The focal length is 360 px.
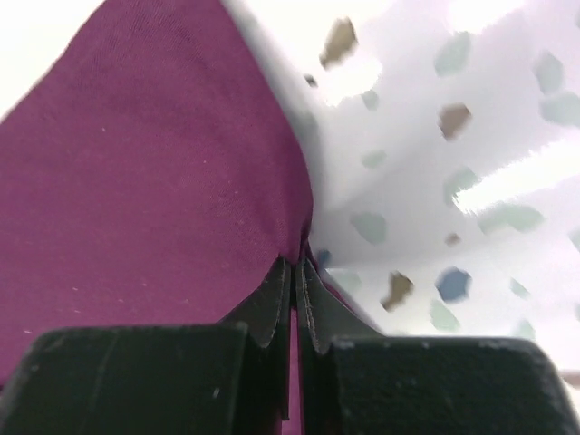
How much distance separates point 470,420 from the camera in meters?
0.029

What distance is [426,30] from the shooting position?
107 millimetres

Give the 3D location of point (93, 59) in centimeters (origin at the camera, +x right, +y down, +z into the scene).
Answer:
(-7.5, -6.1, 13.0)

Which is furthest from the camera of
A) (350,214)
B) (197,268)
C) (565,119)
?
(197,268)

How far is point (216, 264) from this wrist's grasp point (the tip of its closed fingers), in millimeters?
35

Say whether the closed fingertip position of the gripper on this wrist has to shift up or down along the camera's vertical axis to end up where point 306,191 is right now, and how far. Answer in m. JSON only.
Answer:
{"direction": "up", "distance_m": 0.030}

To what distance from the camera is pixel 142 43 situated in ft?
0.409

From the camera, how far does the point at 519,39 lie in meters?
0.102

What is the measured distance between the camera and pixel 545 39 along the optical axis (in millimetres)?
101

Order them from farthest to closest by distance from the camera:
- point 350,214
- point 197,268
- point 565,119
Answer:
point 197,268 → point 350,214 → point 565,119

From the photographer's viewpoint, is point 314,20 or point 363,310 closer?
point 314,20

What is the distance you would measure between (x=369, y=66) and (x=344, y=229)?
0.059m

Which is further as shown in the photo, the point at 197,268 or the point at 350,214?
the point at 197,268

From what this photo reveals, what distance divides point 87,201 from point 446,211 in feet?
0.491

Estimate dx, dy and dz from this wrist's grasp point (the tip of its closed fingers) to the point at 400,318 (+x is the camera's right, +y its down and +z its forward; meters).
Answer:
(0.045, 0.023, 0.003)

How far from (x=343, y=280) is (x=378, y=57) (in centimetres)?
8.6

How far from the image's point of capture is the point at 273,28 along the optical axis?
0.387ft

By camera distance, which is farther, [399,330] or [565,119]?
[399,330]

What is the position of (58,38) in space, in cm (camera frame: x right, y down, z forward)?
(-9.3, -7.2, 13.6)

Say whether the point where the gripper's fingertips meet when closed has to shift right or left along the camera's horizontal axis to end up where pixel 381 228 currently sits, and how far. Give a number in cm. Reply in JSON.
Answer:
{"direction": "right", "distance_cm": 3.4}

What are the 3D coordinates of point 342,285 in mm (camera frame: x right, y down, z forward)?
(19, 27, 152)

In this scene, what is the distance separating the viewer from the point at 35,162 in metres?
0.154

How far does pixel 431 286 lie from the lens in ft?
0.466

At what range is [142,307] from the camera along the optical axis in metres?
0.177

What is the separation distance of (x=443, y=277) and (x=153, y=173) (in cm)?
12.3

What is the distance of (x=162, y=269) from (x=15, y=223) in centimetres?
7.7

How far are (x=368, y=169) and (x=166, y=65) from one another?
8.1 centimetres
